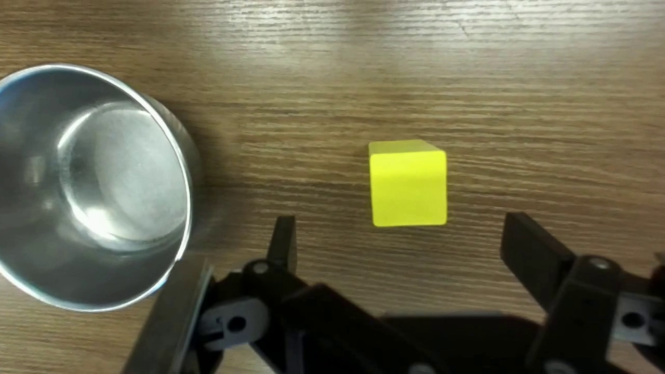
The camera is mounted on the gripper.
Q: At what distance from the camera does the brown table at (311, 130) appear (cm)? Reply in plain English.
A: The brown table at (311, 130) appears at a camera distance of 21.1cm.
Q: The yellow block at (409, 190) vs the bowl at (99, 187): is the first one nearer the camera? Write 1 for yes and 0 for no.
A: 1
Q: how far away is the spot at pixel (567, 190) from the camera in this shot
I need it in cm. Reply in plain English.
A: The spot at pixel (567, 190) has a depth from the camera of 20.4cm.
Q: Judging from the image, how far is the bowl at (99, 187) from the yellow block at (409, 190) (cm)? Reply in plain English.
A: The 3D distance between the bowl at (99, 187) and the yellow block at (409, 190) comes to 18.7cm.
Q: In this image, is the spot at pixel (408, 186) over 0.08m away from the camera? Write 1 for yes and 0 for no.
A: 1
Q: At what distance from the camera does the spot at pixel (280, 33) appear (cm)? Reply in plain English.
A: The camera is separated from the spot at pixel (280, 33) by 20.3cm.
